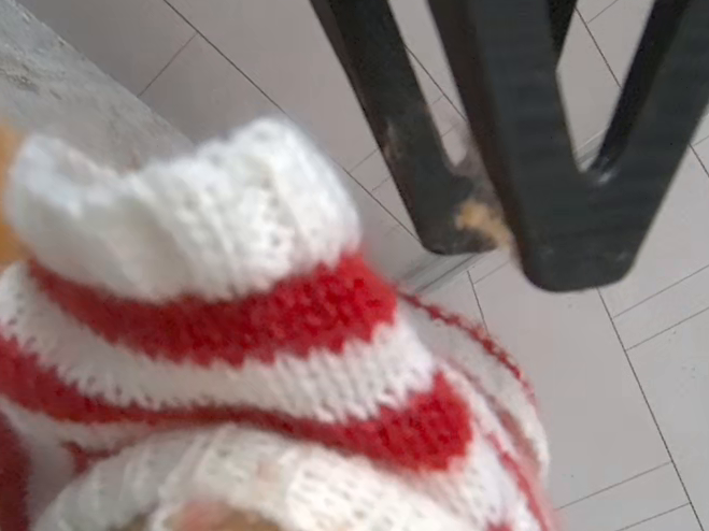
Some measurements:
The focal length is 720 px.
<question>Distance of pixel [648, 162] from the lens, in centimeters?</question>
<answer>10.1 centimeters</answer>
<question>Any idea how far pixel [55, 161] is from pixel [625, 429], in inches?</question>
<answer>26.7 inches</answer>
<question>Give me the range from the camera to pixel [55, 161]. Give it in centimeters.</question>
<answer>7.4 centimeters</answer>
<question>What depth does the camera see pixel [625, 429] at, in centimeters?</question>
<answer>67.3 centimeters</answer>
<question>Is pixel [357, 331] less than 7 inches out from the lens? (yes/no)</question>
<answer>yes</answer>
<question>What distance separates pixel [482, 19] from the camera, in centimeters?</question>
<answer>8.7 centimeters</answer>
